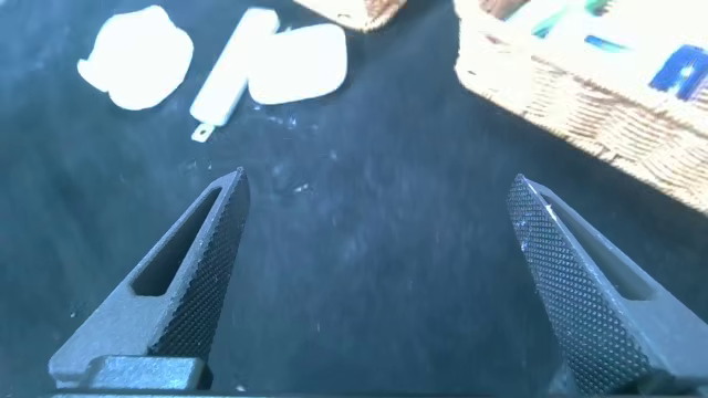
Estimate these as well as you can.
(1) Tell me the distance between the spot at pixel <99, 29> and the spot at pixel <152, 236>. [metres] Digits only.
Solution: 0.317
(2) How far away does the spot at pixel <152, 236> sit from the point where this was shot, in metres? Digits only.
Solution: 0.310
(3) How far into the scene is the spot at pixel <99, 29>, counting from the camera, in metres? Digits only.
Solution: 0.446
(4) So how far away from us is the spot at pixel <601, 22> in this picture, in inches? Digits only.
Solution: 9.9
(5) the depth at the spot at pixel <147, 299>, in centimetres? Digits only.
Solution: 7.6
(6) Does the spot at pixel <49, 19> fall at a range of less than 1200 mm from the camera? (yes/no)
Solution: Yes
